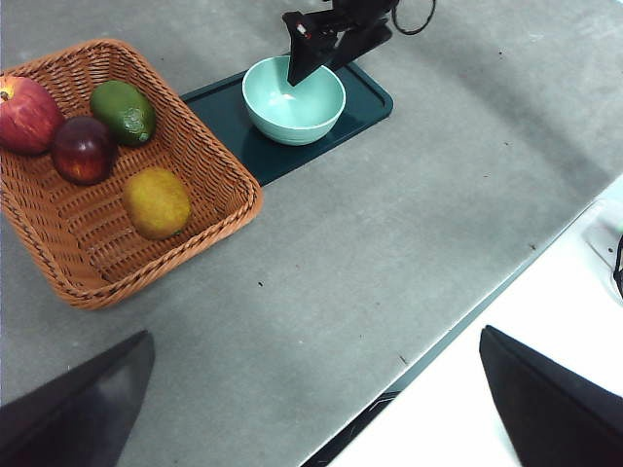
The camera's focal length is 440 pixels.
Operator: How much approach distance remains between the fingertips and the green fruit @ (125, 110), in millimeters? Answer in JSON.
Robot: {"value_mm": 368}
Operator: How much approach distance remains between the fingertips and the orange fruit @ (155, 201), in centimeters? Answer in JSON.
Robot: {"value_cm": 29.1}
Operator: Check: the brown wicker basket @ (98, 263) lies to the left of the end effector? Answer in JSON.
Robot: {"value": true}
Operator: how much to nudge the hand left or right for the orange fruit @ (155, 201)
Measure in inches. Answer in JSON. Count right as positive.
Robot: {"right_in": -6.0}
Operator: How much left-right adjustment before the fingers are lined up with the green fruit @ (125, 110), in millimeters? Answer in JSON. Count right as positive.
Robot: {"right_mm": -201}
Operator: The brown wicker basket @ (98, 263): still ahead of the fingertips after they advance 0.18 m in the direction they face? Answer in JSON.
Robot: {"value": true}
